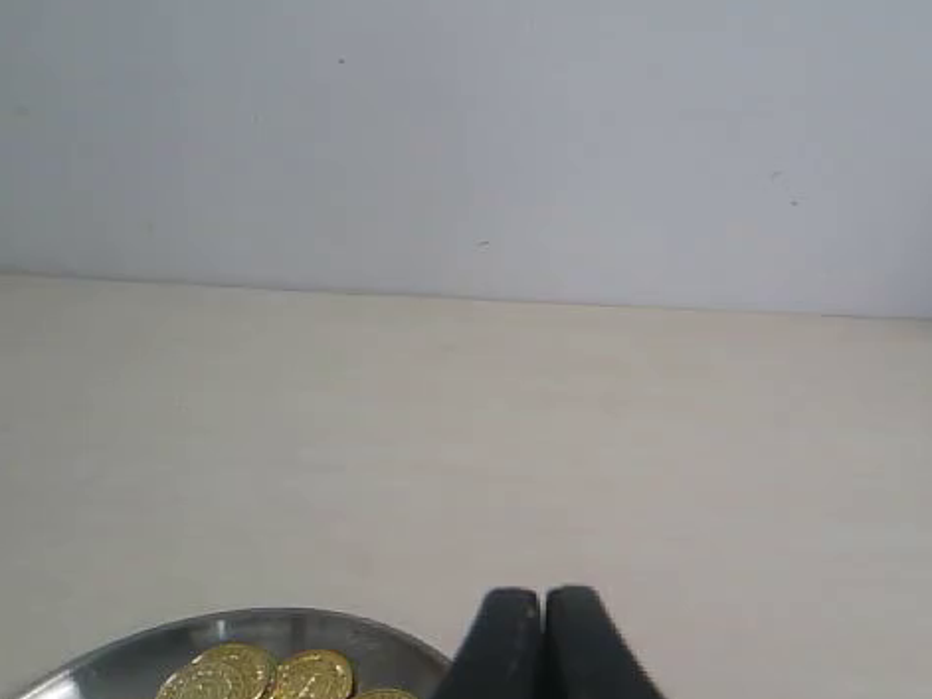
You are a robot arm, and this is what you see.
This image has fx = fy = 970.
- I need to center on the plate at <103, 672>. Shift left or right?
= left
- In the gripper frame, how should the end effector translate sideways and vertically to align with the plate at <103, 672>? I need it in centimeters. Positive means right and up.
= [-16.4, -16.0]
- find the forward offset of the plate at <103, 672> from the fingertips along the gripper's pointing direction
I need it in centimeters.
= 21.7
